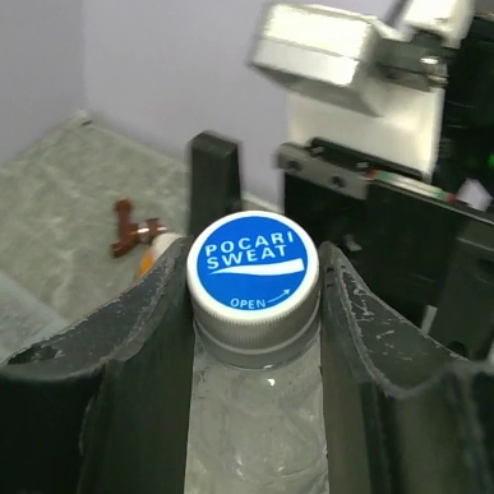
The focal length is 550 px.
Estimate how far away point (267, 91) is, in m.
0.86
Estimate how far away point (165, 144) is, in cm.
97.9
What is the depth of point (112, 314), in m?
0.09
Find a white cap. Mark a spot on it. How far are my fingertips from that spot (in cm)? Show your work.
Where the fingertips would meet: pixel (265, 256), depth ≈ 14.9 cm
White cap: pixel (254, 263), depth ≈ 11.9 cm
Ahead = object depth - fingertip depth = 11.9 - 14.9 = -3.0 cm
Right of the fingertips ≈ -0.1 cm
Down from the fingertips ≈ -0.2 cm
Straight-line distance = √(ahead² + right² + down²) = √((-3.0)² + (-0.1)² + (-0.2)²) = 3.0 cm
